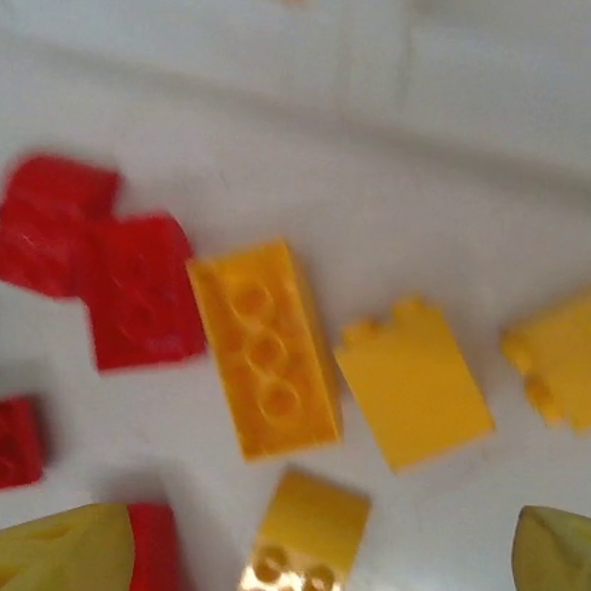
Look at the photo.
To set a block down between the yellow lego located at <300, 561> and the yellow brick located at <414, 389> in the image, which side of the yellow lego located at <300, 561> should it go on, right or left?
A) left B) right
B)
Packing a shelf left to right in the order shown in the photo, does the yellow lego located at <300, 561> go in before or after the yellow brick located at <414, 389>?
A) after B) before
B)
